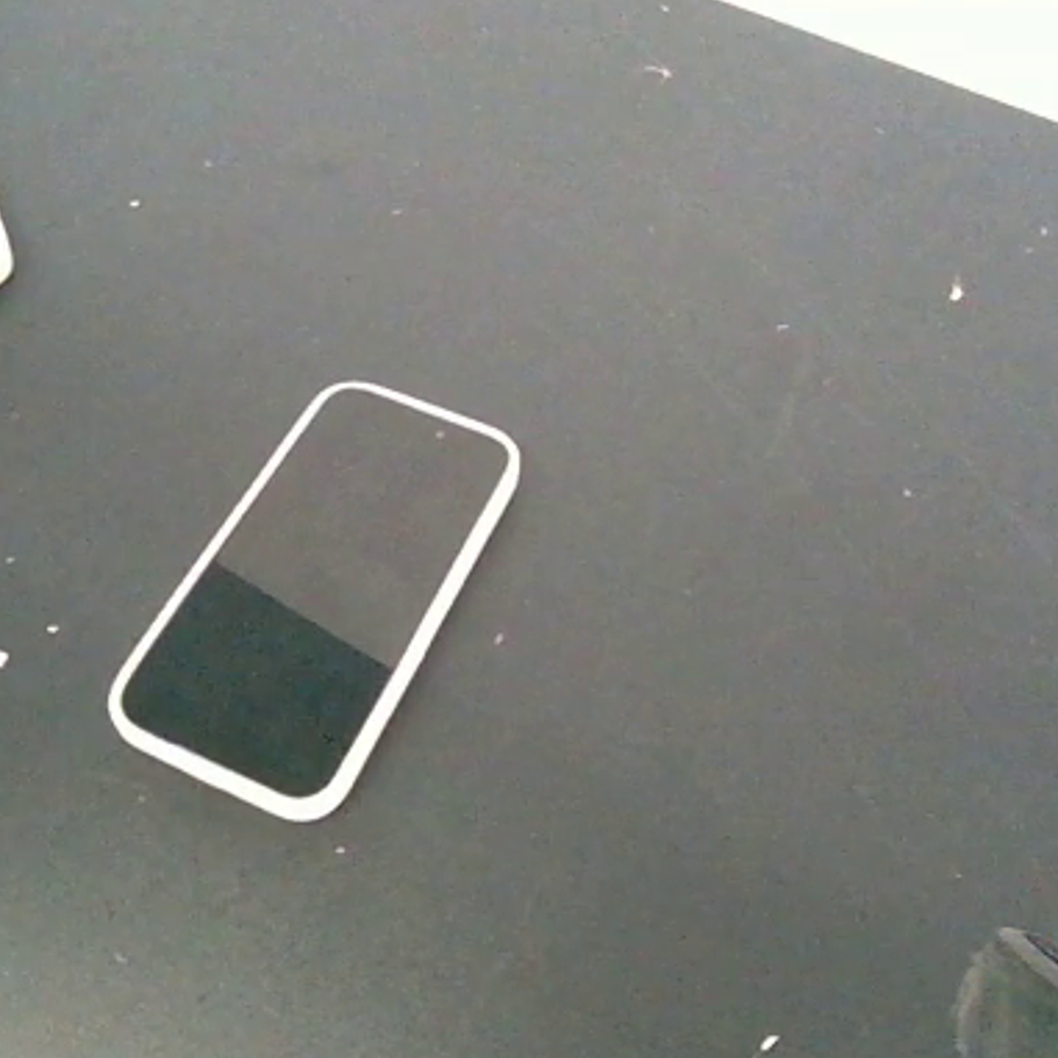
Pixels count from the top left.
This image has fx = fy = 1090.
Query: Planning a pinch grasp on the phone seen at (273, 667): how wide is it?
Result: about 77 mm
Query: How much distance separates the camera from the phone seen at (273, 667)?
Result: about 321 mm
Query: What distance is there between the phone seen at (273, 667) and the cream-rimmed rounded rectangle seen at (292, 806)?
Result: about 44 mm
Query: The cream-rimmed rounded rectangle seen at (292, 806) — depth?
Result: about 299 mm
